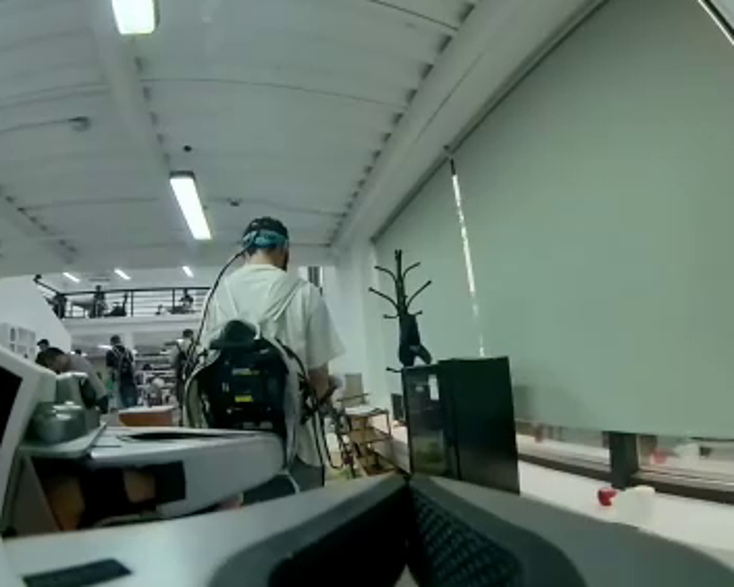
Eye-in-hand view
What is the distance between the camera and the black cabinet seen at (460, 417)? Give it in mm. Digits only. 1198
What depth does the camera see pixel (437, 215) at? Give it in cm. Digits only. 239.2
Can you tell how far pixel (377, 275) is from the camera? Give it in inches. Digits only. 143.4
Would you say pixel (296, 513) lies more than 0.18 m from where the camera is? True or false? False
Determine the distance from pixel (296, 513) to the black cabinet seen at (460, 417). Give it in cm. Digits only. 127.8
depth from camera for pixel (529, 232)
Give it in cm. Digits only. 149.6
